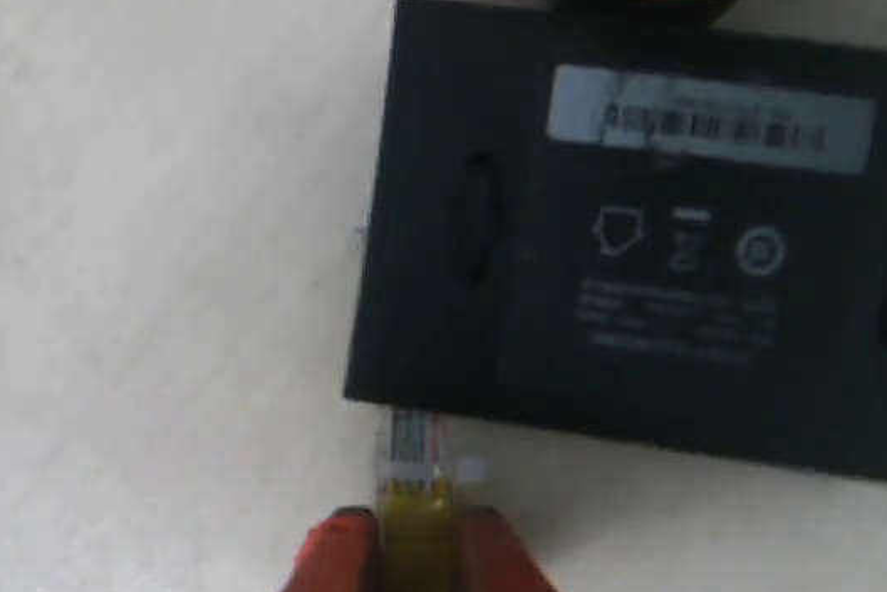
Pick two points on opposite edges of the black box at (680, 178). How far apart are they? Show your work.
Actual size ≈ 5.2 cm
Endpoints: (645, 442), (701, 30)
Size in the image = √((701 - 645)² + (442 - 30)²) = 416 px
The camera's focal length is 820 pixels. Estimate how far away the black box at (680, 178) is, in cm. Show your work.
Depth = focal length · actual size / size in the image = 820 · 5.2 / 416 = 10.2 cm
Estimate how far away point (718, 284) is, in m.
0.11
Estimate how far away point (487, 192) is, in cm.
10.5
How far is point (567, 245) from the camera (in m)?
0.11
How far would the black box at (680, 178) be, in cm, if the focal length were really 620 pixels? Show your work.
Depth = focal length · actual size / size in the image = 620 · 5.2 / 416 = 7.8 cm
